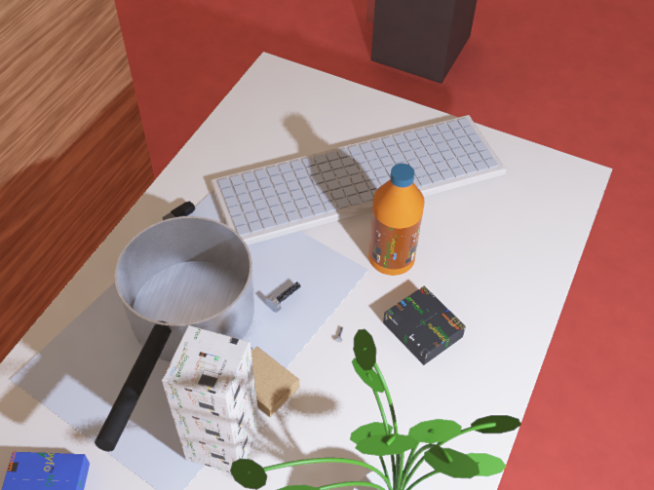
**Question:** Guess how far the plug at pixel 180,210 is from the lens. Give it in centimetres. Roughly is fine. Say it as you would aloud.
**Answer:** One hundred seventeen centimetres.

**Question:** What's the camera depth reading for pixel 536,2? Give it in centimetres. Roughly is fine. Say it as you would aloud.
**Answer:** Two hundred seventy-six centimetres.

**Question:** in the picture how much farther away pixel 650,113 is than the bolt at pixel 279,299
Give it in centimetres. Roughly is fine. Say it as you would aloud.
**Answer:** One hundred thirty-four centimetres.

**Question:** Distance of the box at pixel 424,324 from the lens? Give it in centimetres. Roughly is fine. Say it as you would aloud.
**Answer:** One hundred five centimetres.

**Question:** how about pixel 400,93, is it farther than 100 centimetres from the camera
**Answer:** Yes.

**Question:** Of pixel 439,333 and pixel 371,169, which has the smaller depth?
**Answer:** Pixel 439,333.

